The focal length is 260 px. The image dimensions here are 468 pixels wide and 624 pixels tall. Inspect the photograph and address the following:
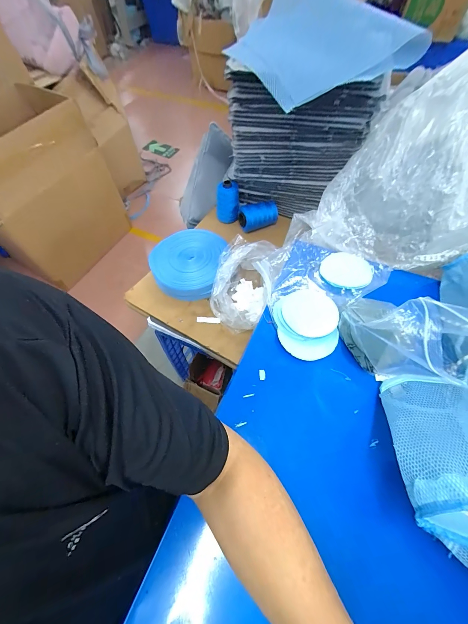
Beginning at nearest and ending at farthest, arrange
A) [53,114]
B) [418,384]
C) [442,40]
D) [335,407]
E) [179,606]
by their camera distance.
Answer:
[179,606]
[418,384]
[335,407]
[53,114]
[442,40]

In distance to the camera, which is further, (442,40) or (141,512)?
(442,40)

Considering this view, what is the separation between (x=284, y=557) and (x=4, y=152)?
1.626 m

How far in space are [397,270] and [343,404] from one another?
33.2cm

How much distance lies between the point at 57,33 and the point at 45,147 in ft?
2.771

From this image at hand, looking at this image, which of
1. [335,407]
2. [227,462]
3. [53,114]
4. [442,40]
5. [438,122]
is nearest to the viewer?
[227,462]

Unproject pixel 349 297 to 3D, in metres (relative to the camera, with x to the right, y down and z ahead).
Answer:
(0.233, -0.027, 0.546)

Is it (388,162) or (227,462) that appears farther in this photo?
(388,162)

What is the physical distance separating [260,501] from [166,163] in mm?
2535

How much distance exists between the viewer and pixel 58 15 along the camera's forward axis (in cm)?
141.5

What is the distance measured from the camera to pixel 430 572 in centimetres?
34.6

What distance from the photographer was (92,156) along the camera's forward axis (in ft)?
4.421

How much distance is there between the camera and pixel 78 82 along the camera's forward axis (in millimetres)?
1620

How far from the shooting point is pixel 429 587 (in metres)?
0.337

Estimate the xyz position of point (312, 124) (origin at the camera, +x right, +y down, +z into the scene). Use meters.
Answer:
(0.171, -0.409, 0.612)

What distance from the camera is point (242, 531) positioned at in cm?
23.2

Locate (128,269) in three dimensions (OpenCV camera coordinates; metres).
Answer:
(-0.679, -0.266, 1.677)

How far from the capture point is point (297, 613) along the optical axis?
0.199 metres

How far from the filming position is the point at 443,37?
1.728 m

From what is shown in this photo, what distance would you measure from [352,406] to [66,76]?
224.3 centimetres

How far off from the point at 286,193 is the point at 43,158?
1.165 m

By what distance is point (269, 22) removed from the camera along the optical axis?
0.566 metres

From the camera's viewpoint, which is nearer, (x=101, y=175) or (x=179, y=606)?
(x=179, y=606)
